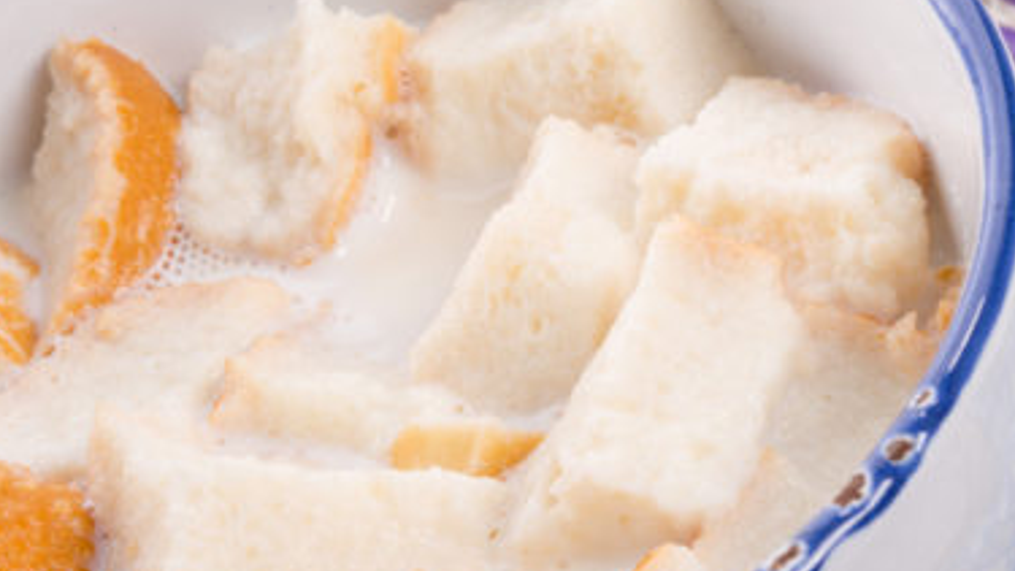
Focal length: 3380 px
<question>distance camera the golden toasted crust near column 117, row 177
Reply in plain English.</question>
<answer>Depth: 39.0 centimetres.</answer>
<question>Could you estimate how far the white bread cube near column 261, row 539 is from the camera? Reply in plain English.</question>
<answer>Looks like 34.5 centimetres.</answer>
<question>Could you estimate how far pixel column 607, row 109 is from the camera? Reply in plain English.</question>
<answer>Looks like 39.1 centimetres.</answer>
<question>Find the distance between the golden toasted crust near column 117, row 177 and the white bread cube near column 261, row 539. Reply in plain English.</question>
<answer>roughly 6.4 centimetres</answer>
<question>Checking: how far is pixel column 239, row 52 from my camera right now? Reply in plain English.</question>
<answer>41.5 centimetres from the camera.</answer>
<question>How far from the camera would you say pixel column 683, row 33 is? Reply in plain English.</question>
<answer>Roughly 39.3 centimetres.</answer>
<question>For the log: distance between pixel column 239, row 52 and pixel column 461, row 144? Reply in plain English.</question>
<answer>Roughly 3.7 centimetres in a straight line.</answer>
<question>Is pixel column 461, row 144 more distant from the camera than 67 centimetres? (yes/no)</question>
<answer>No.</answer>
